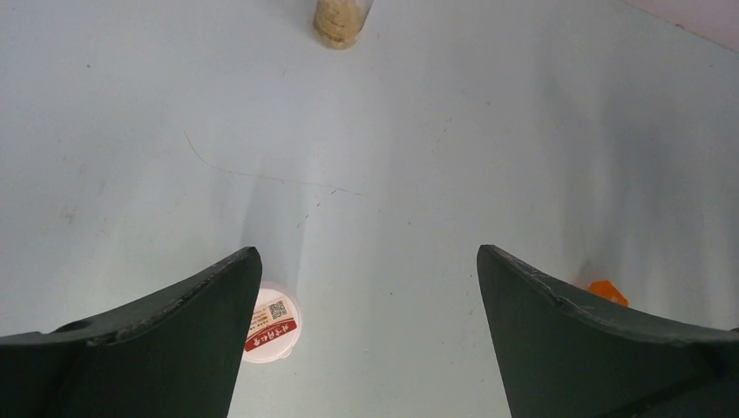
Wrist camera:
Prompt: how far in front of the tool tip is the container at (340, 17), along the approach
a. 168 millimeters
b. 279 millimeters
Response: b.

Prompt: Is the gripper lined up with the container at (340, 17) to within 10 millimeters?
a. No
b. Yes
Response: a.

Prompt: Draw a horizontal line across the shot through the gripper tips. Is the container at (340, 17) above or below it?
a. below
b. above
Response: b.

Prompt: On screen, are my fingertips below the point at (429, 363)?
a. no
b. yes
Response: a.

